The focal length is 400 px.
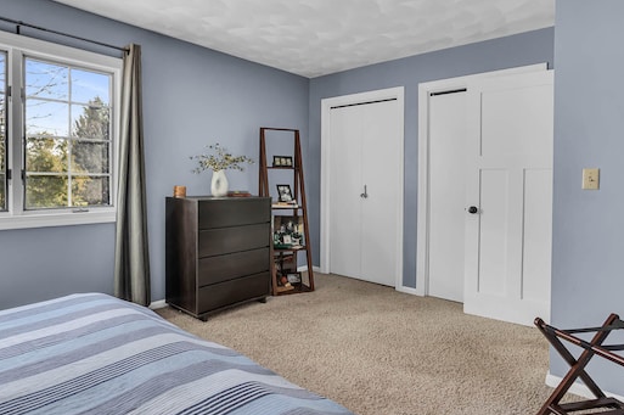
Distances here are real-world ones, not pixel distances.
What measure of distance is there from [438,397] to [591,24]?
2130 mm

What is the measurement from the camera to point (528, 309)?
3.30 m

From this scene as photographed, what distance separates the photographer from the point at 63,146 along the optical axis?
2.93 metres

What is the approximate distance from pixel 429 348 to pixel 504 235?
3.86ft

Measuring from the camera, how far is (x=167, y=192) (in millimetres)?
3564

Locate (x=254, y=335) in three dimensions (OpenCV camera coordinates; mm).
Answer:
(-428, 943, 2994)

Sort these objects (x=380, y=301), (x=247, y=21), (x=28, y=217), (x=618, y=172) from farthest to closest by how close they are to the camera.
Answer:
(x=380, y=301) → (x=247, y=21) → (x=28, y=217) → (x=618, y=172)

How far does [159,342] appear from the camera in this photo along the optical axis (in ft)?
4.32

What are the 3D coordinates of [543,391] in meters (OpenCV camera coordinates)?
(1.26, 1.00, 2.32)

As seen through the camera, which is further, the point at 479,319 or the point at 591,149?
the point at 479,319

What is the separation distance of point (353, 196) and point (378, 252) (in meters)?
0.70

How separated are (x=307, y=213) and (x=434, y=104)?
69.3 inches

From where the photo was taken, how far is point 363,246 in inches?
184

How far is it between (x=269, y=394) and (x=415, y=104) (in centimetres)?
361

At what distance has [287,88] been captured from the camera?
471 cm

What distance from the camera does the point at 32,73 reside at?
8.99ft

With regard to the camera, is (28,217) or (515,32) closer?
(28,217)

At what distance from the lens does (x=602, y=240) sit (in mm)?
2205

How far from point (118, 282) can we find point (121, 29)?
2.03m

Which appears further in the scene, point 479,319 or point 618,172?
point 479,319

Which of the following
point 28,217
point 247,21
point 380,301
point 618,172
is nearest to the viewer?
point 618,172

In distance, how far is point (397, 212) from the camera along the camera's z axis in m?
4.33

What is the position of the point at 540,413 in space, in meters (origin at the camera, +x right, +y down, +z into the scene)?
(1.09, 0.99, 2.03)
